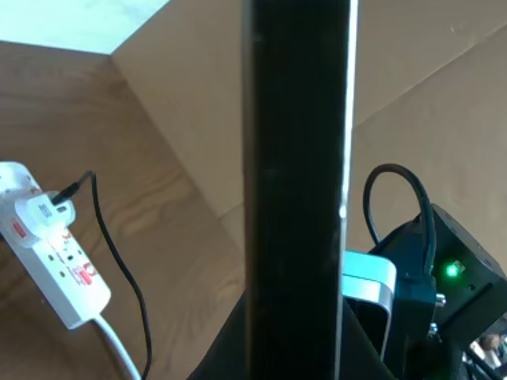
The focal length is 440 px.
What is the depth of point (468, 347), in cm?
25.1
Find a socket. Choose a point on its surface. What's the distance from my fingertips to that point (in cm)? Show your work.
Where the fingertips would meet: at (290, 307), depth ≈ 9.5 cm
Socket: at (3, 186), depth ≈ 46.7 cm
Forward = object depth - fingertip depth = 46.7 - 9.5 = 37.2 cm
Right of the fingertips ≈ -31.6 cm
Down from the fingertips ≈ 0.1 cm
Straight-line distance = sqrt(forward^2 + right^2 + down^2) = sqrt(37.2^2 + (-31.6)^2 + 0.1^2) = 48.8 cm
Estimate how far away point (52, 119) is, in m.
0.636
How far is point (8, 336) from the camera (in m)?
0.413
